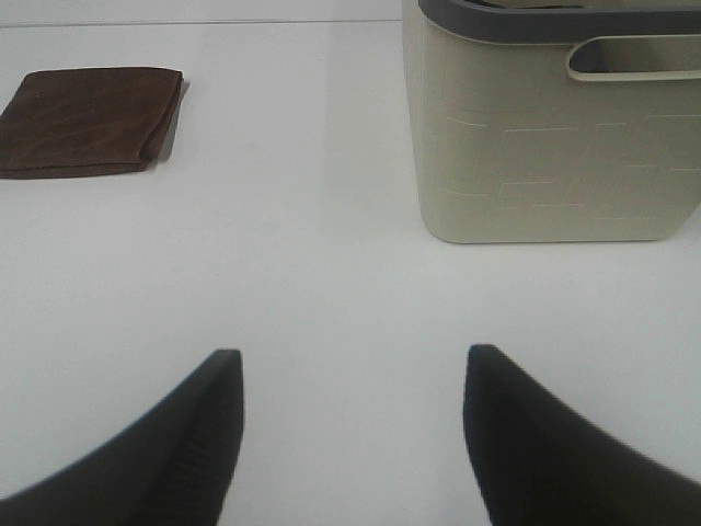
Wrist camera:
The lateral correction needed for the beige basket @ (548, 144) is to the right.
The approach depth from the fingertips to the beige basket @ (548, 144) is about 26 centimetres.
